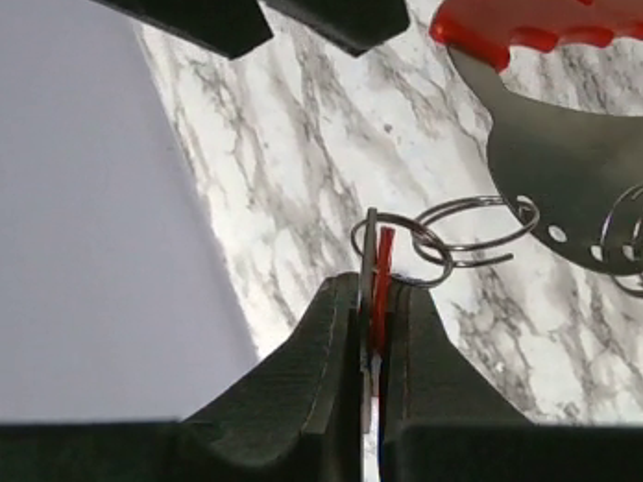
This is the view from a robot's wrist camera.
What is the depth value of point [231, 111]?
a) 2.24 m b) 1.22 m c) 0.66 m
c) 0.66 m
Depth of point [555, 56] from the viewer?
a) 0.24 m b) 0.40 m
b) 0.40 m
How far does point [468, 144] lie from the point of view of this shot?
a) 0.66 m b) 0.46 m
b) 0.46 m
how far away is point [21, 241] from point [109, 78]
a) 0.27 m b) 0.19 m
b) 0.19 m
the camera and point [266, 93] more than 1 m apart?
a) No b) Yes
a) No
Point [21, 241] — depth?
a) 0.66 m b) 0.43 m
a) 0.66 m
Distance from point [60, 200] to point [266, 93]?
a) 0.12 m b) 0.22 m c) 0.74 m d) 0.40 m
b) 0.22 m
